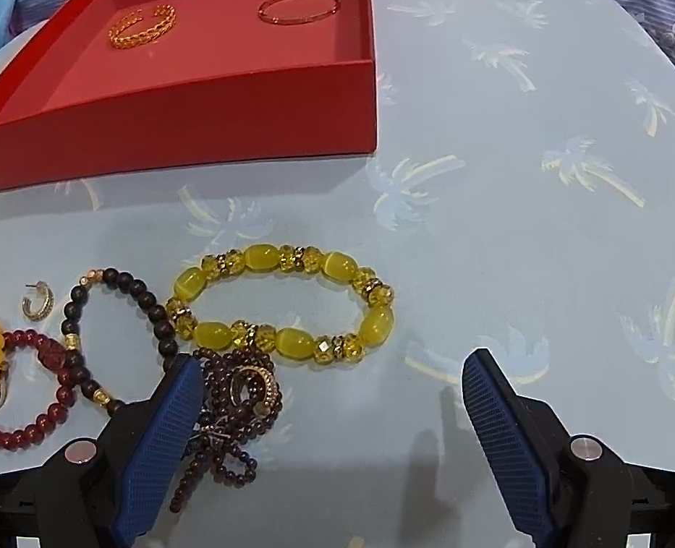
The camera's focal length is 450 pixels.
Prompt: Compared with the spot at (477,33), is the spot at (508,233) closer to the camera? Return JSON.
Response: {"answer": true}

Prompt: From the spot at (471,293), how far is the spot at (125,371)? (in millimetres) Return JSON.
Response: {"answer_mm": 134}

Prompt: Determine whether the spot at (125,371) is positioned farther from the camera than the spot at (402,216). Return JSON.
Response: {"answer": false}

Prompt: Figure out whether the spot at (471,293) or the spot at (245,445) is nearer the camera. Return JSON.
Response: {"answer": "spot at (245,445)"}

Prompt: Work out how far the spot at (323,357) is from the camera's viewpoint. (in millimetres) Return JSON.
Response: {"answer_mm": 151}

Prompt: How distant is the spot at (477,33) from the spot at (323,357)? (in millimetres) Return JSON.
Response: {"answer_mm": 233}

